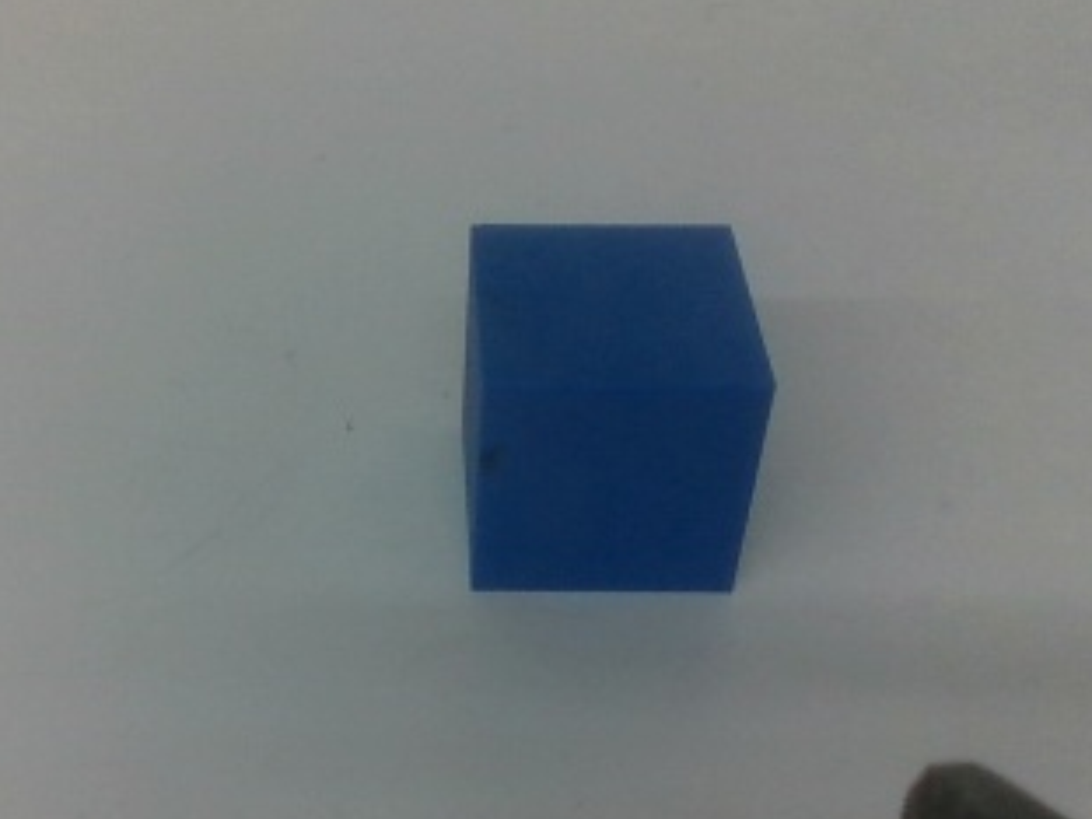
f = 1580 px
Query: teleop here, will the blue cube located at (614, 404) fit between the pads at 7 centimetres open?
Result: Yes
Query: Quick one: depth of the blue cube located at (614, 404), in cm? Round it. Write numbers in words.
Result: Twenty-six centimetres
